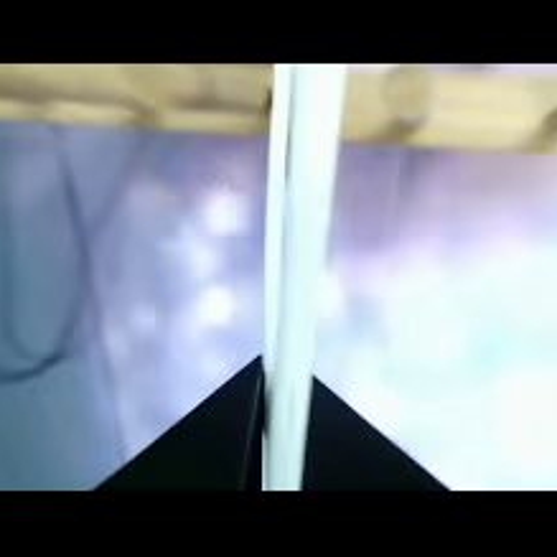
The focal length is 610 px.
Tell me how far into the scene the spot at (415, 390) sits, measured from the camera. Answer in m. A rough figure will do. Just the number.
0.20
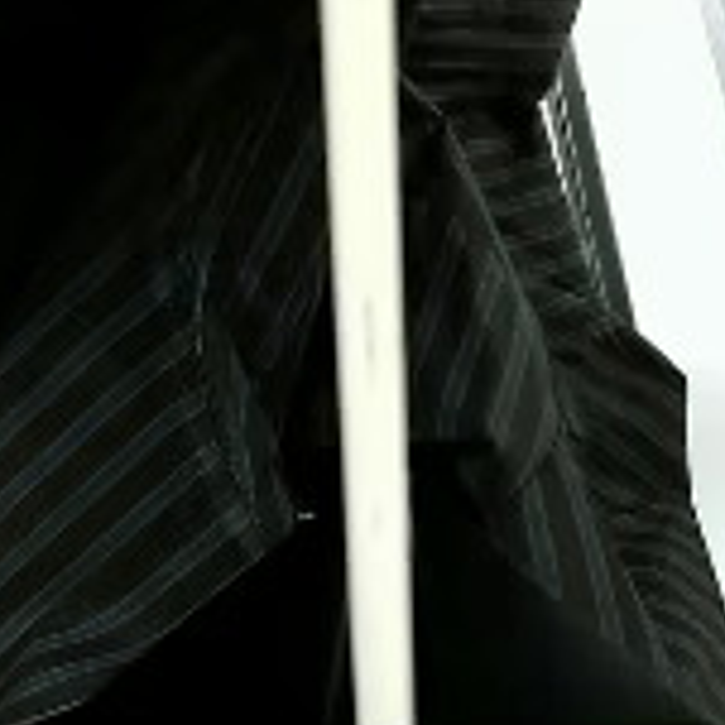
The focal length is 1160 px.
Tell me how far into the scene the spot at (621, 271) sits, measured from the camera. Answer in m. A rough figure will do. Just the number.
0.40
